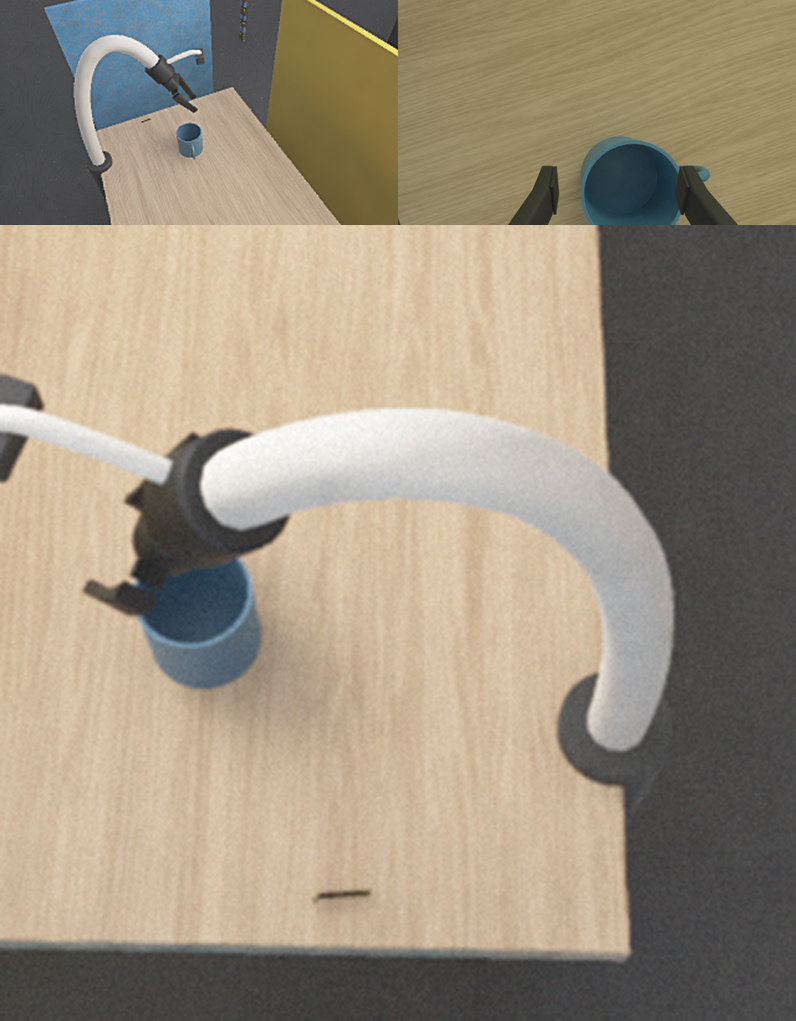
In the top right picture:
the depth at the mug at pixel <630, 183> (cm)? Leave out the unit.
34.3

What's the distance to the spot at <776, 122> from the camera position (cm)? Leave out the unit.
35.9

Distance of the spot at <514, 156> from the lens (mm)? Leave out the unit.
341

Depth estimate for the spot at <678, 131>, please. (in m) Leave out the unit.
0.352

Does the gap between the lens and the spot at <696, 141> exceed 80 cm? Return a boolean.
False

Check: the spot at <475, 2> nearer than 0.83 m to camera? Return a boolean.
True

